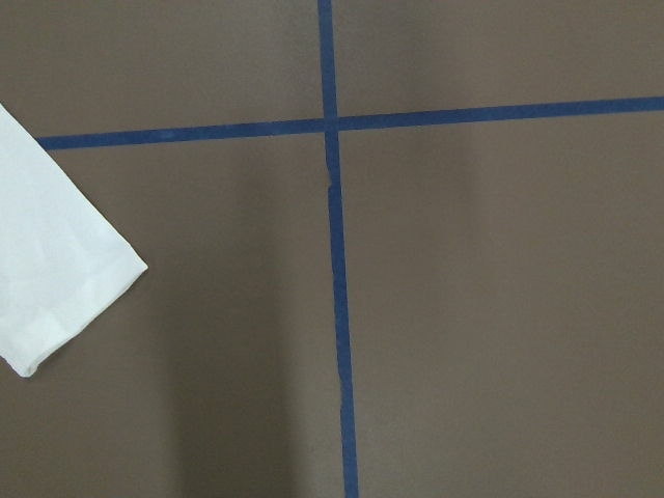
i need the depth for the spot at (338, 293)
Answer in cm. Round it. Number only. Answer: 35
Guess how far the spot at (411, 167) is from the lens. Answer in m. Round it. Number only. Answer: 0.35
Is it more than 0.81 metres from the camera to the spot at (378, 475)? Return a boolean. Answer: false
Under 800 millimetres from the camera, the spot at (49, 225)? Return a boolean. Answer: true
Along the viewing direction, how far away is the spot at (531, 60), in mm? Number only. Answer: 347
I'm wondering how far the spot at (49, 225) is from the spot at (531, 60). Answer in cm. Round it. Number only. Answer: 37
